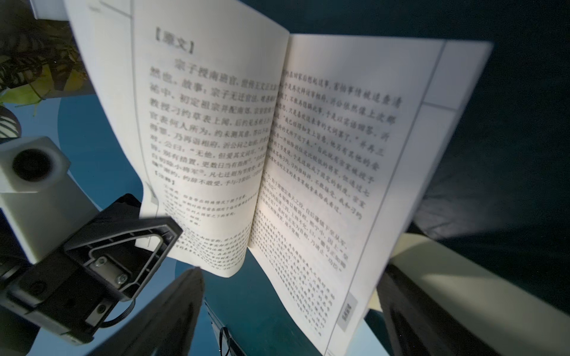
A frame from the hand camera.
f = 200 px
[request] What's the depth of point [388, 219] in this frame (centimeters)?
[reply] 8.6 cm.
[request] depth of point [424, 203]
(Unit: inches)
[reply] 3.1 in.
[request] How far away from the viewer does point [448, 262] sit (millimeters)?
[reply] 74 mm.
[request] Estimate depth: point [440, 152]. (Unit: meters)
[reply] 0.069 m.
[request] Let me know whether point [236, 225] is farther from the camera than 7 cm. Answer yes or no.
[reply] Yes.
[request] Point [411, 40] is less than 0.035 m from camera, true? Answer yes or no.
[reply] No.
